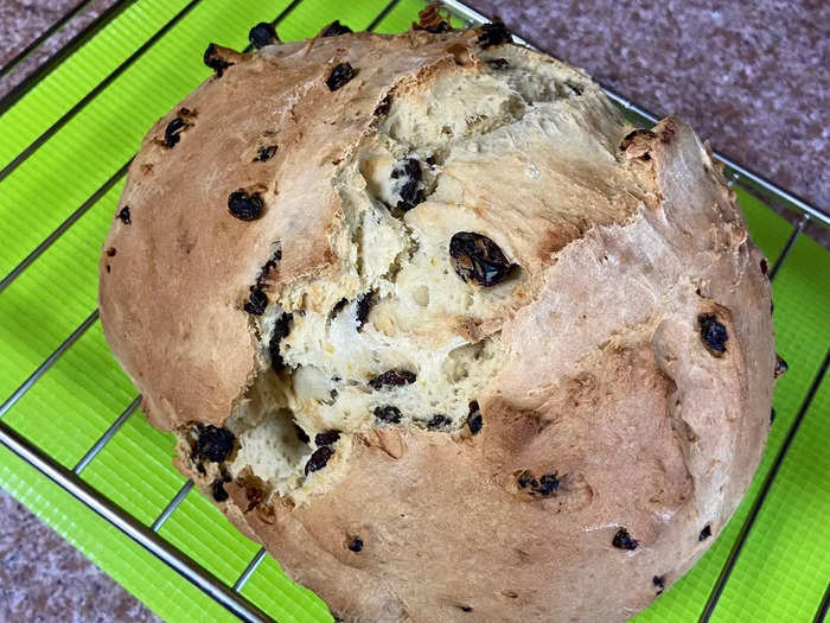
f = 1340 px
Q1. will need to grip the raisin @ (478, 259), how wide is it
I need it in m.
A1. 0.013 m

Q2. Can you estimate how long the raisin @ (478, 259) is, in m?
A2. 0.018 m

